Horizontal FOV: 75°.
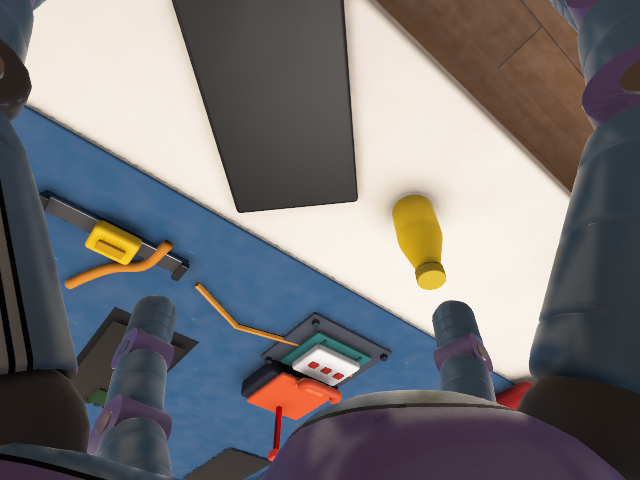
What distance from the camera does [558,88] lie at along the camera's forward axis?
1.212 m

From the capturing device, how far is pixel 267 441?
0.998m

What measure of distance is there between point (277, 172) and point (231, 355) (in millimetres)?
404

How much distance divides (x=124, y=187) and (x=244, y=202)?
0.150 meters

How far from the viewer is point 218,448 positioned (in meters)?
1.022

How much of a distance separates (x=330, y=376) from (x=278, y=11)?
1.910 ft

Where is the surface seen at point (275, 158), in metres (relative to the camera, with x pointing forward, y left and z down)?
(0.496, 0.053, -0.096)

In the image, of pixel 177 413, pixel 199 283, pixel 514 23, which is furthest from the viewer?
pixel 514 23

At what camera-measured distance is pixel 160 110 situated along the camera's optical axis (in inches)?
18.43

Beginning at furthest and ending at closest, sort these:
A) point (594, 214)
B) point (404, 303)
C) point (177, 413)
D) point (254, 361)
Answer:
point (177, 413) > point (254, 361) > point (404, 303) > point (594, 214)

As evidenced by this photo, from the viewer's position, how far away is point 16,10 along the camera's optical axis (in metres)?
0.086

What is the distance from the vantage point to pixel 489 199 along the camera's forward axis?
550 millimetres

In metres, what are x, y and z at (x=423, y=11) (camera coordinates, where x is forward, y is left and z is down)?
(1.079, -0.266, -0.588)

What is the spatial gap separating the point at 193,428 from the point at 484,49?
3.977 ft

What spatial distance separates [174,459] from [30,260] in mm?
1193

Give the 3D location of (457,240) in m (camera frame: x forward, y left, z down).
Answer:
(0.596, -0.195, 0.001)

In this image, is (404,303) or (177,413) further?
(177,413)

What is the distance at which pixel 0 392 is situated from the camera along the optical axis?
4.9 centimetres

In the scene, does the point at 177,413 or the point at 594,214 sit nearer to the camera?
the point at 594,214

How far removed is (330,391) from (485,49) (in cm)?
98.6

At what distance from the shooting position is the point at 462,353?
19.1 centimetres

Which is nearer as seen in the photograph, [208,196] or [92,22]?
[92,22]

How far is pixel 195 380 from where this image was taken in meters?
0.820
